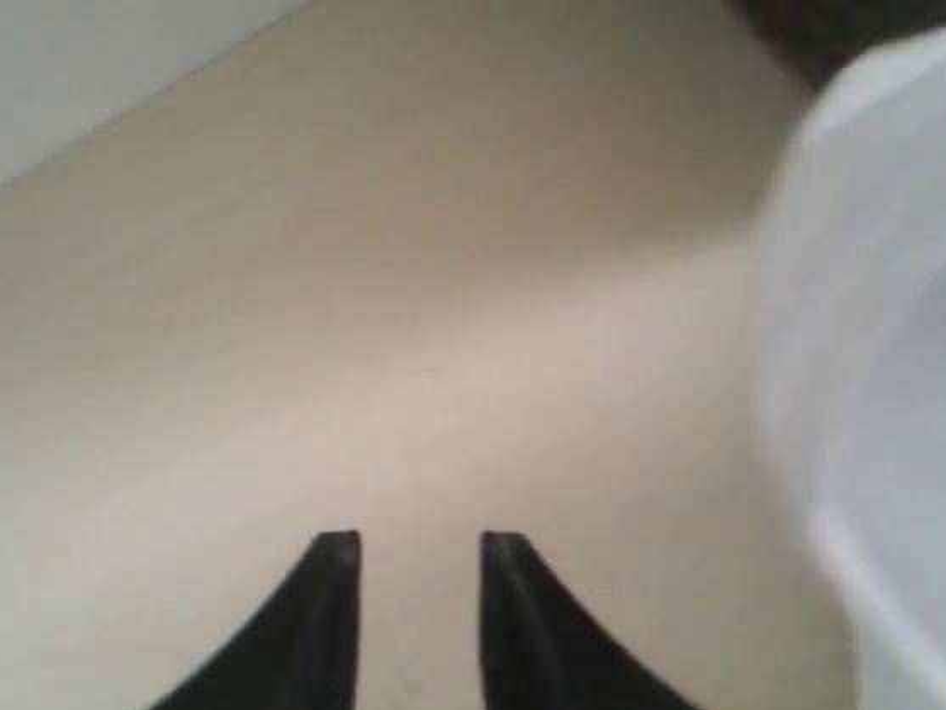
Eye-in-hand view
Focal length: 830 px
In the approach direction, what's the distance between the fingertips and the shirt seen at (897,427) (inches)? Along where the gripper points, the separation between its tips and the shirt seen at (897,427) is 4 inches.
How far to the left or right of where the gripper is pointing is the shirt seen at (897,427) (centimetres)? I need to move sideways to line up with the shirt seen at (897,427), and the move is 13 centimetres right.
